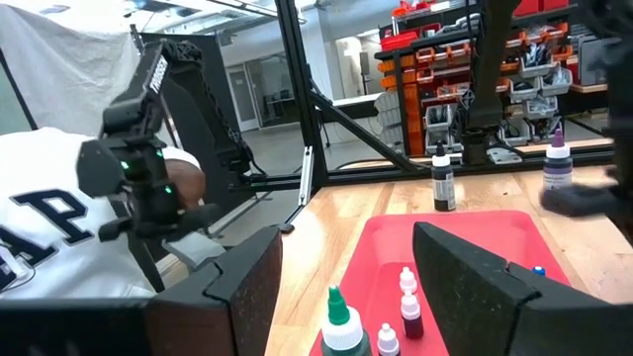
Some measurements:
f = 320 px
- how much to nudge the hand left or right for the tray near (499, 230)
- Right by 8.2 inches.
- Measure the gap from the fingertips to the green bottle.
- Around 5.9 inches.
- How far does the hand need to go straight ahead to be even with the tray near (499, 230)?
- Around 9.6 inches.
